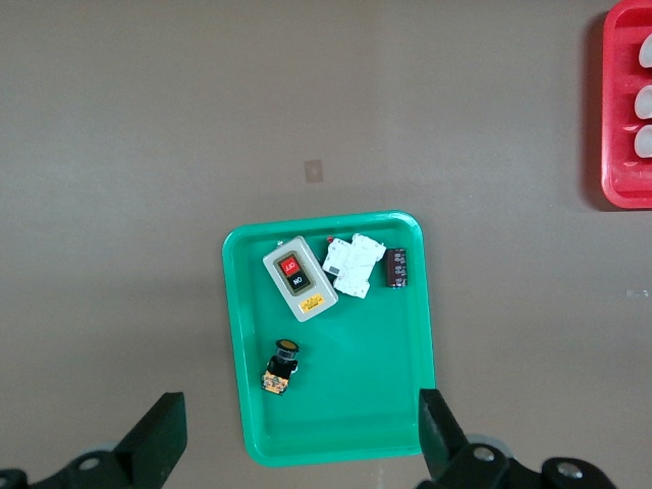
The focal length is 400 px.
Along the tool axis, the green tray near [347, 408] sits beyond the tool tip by 37.6 cm.
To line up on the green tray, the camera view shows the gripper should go down.
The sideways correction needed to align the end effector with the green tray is 3.6 cm to the right.
